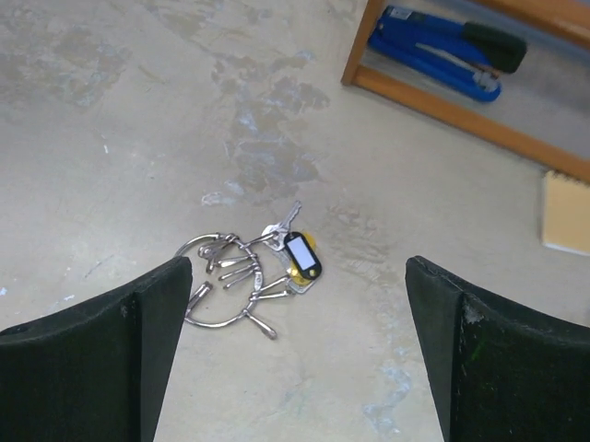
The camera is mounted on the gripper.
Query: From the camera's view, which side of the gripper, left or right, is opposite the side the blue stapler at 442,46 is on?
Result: Left
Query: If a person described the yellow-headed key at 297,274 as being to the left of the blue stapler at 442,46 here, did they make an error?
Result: No
